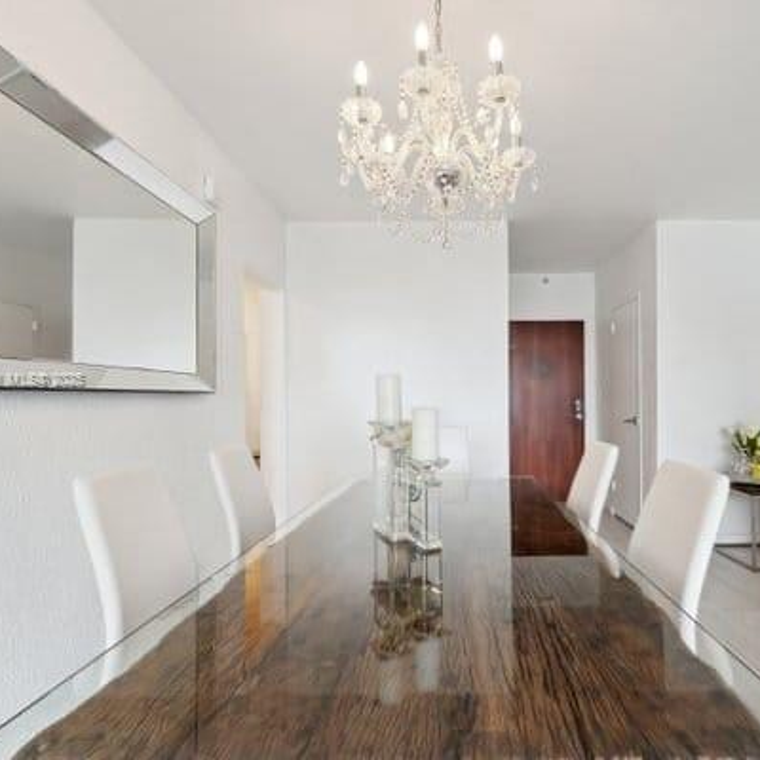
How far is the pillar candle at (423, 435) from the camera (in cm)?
158.6
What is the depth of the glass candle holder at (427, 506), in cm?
157.5
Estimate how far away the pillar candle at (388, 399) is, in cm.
191.5
